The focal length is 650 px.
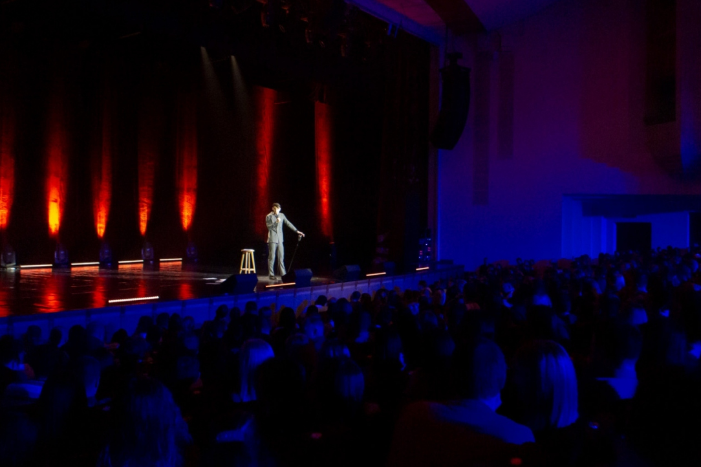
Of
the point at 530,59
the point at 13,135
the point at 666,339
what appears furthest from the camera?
the point at 530,59

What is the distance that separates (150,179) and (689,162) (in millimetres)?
11753

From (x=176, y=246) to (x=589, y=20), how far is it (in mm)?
11050

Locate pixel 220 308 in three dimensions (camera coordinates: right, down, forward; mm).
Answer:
(-1079, 620, 5470)

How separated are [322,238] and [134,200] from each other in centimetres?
442

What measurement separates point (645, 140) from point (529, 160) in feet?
8.70

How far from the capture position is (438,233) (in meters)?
16.3

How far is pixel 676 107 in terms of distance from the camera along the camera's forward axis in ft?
40.0

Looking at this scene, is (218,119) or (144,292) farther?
(218,119)

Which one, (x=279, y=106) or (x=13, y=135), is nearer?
(x=13, y=135)

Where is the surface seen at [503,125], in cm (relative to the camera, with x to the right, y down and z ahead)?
(375, -264, 1560)

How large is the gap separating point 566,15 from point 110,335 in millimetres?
12267

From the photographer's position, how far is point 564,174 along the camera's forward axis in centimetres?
1487

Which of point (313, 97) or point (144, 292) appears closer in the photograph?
point (144, 292)

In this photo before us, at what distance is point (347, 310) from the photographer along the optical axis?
557 cm

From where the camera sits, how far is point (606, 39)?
46.5 ft

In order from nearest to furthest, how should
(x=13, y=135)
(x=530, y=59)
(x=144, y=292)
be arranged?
(x=144, y=292)
(x=13, y=135)
(x=530, y=59)

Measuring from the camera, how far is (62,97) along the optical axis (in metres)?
13.5

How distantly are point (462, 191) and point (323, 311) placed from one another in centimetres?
1008

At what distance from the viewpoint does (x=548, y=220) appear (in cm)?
1505

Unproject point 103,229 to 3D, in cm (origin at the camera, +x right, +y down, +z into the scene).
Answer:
(-547, -9, 1469)

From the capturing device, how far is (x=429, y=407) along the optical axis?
6.34 feet

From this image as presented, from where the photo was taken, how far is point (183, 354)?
3.75 metres
